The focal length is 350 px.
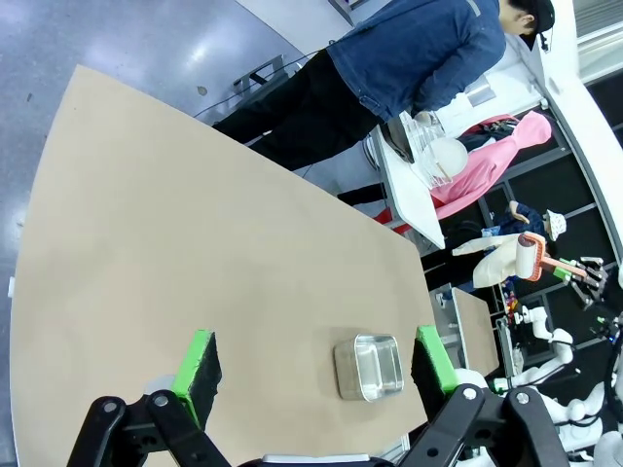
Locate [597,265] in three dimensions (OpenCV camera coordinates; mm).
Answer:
(593, 54, 559)

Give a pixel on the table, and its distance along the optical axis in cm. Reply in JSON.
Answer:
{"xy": [195, 244], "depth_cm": 46.8}

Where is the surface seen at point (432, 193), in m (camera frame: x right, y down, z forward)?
(0.755, -0.284, 2.092)

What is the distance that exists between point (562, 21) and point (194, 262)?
14.434 ft

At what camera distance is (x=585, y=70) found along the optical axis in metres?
3.431

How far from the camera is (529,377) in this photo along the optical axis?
84.24 inches

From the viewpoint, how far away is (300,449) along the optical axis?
1.566 feet

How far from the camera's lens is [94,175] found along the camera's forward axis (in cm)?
36.9

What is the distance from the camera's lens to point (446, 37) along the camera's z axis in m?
0.830

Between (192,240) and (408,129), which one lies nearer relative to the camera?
(192,240)

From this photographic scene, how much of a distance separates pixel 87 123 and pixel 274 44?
281.4 centimetres

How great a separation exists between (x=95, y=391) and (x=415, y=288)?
3.216 ft

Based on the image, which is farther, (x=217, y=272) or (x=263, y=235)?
(x=263, y=235)

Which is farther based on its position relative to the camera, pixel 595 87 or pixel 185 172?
pixel 595 87

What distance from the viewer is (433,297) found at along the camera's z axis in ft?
6.689

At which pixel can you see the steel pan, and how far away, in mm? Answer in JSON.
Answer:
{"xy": [370, 368], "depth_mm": 707}

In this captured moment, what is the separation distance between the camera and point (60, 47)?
109.1cm

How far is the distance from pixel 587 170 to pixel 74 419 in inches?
201.37

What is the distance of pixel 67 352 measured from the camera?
280 millimetres
